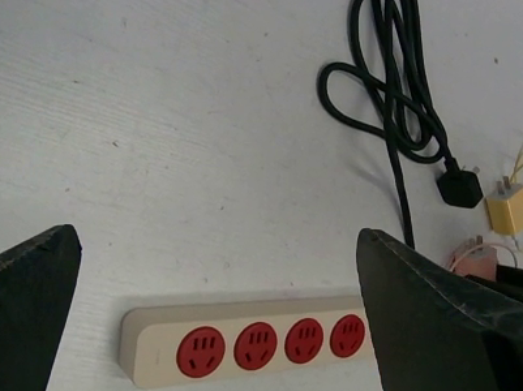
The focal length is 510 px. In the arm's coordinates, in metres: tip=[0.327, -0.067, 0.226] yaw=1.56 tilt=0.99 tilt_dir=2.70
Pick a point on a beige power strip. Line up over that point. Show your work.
Beige power strip: at (172, 346)
Going straight down, the gripper lands at: (52, 200)
Gap right in the image ≈ 0.071 m
Gap up in the image ≈ -0.098 m
Image right, in the arm's axes = (cos(yaw), sin(yaw)) = (cos(1.56), sin(1.56)) = (0.011, 1.000)
Image up, in the arm's axes = (-sin(yaw), cos(yaw)) = (-1.000, 0.011)
Move = gap right × image right + gap up × image up = 0.071 × (0.011, 1.000) + (-0.098) × (-1.000, 0.011) = (0.099, 0.070) m
Target = tip + move = (0.327, -0.067) + (0.099, 0.070) = (0.426, 0.003) m
Distance to move = √(0.099² + 0.070²) = 0.121 m
Already lined up (within 0.02 m)? 0.121 ≥ 0.02, so no
